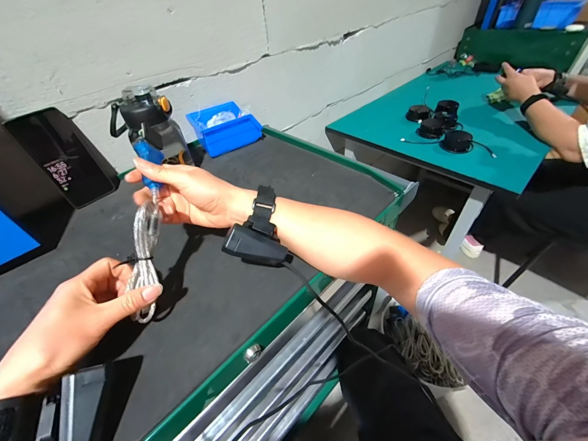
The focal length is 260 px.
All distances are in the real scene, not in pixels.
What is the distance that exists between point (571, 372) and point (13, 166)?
0.703 meters

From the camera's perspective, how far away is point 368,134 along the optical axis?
892 mm

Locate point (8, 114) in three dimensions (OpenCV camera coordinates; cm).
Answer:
(-43.8, -16.3, 39.4)

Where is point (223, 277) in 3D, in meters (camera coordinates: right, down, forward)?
(-0.093, 0.075, 0.340)

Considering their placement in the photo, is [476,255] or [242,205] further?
[476,255]

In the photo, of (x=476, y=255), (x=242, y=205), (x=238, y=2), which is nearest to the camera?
(x=242, y=205)

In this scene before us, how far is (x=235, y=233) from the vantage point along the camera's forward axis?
0.925 ft

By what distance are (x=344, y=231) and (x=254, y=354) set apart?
6.90 inches

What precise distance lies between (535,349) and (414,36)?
1.335 metres

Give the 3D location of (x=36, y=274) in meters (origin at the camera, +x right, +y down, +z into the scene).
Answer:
(-0.371, 0.079, 0.371)

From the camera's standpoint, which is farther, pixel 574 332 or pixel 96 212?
pixel 96 212

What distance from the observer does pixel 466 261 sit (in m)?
1.398

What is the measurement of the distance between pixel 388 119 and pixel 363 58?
24.1 cm

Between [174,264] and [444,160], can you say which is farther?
[444,160]

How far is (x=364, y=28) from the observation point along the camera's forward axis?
0.866 metres

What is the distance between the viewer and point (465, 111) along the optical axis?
0.996 meters

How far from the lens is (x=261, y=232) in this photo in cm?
29.5

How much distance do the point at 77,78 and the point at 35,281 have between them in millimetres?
334

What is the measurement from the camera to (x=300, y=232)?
0.314 metres

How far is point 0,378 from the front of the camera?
0.632 feet

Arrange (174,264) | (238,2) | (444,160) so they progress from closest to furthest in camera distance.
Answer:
(174,264) < (238,2) < (444,160)

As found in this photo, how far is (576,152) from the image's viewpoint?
2.315 feet

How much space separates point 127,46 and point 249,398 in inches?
24.52
